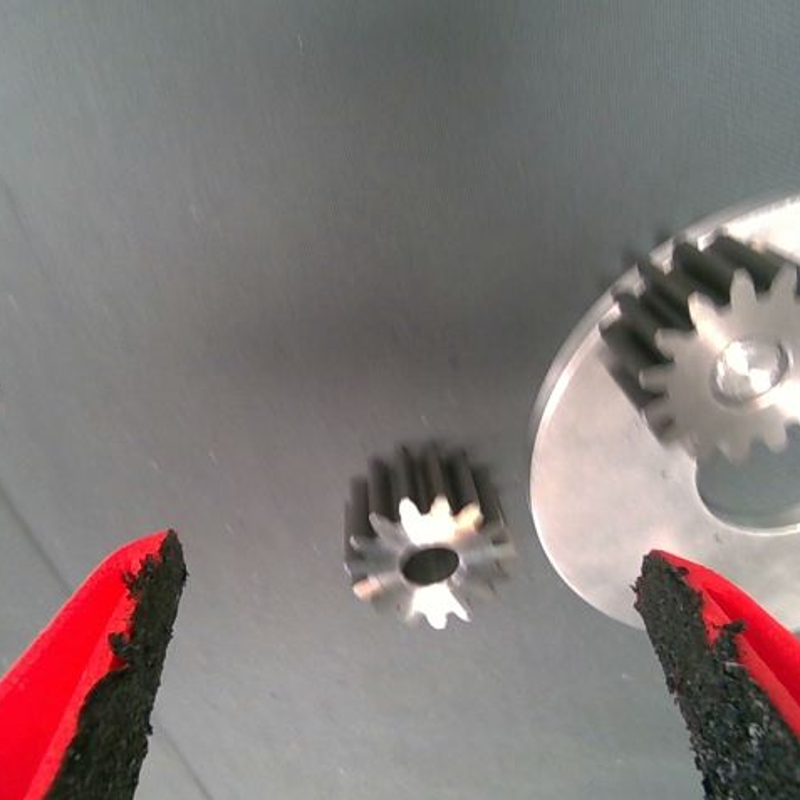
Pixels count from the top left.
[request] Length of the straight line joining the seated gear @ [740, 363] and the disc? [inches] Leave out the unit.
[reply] 2.4
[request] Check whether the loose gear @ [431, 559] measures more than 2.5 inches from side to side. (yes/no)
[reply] No.
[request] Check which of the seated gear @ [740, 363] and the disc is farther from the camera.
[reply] disc
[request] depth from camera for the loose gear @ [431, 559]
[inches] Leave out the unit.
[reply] 6.6
